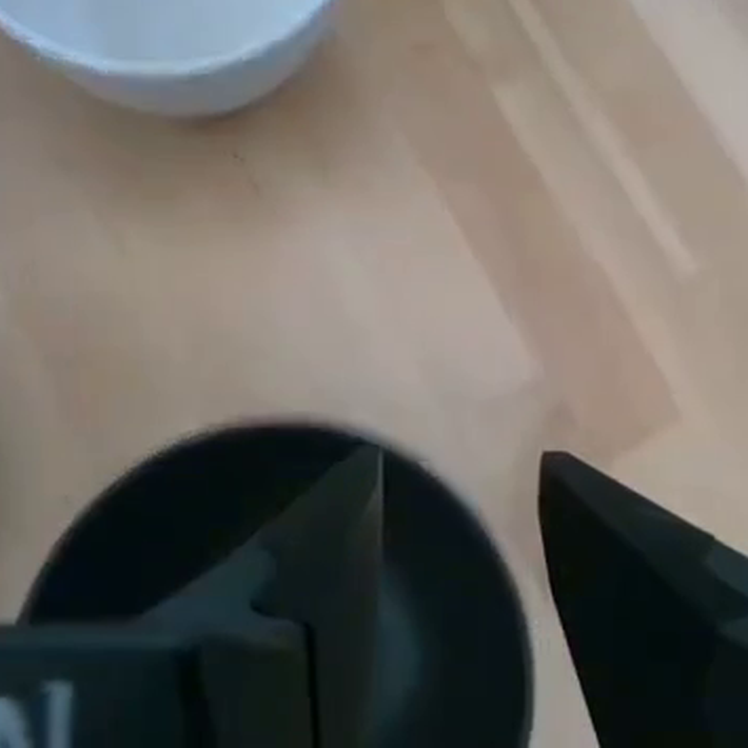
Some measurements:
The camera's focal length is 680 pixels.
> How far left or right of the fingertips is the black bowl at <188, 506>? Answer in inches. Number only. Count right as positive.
-3.2
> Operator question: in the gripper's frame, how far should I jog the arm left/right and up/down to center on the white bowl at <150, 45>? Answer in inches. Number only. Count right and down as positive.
-5.1, -3.3
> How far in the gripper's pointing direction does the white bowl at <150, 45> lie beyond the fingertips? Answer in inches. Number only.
9.8
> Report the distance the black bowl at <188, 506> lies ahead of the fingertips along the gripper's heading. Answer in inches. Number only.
3.7
